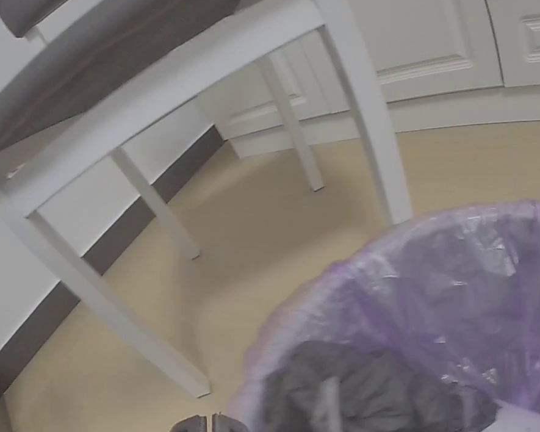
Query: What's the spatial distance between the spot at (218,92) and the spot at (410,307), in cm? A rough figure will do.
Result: About 90 cm, straight-line.
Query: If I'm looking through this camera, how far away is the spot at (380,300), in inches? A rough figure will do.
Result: It's about 7 in away.
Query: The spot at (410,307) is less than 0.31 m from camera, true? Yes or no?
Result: Yes
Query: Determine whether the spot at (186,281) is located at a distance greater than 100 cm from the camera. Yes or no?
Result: No
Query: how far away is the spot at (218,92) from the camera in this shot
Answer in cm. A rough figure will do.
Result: 93 cm, roughly.
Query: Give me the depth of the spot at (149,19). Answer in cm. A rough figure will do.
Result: 19 cm.
